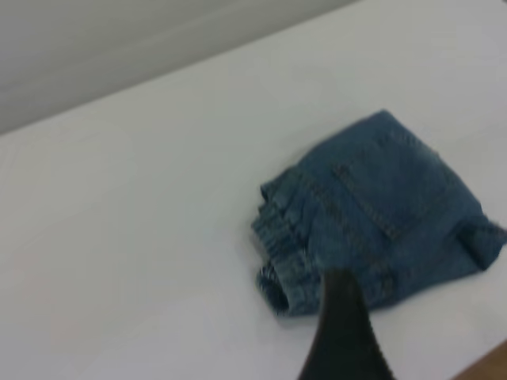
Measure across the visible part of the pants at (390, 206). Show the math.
Actual size ≈ 26.4 cm
Opposite edges: (262, 255), (460, 180)
Size in pixels = √((460 − 262)² + (255 − 180)²) = 212 px
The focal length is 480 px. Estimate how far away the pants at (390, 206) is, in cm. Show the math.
Depth = focal length × actual size ÷ size in pixels = 480 × 26.4 ÷ 212 = 59.8 cm
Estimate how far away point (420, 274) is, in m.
0.557
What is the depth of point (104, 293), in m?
0.558
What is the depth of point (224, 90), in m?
0.735
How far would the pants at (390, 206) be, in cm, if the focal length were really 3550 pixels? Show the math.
Depth = focal length × actual size ÷ size in pixels = 3550 × 26.4 ÷ 212 = 442.1 cm
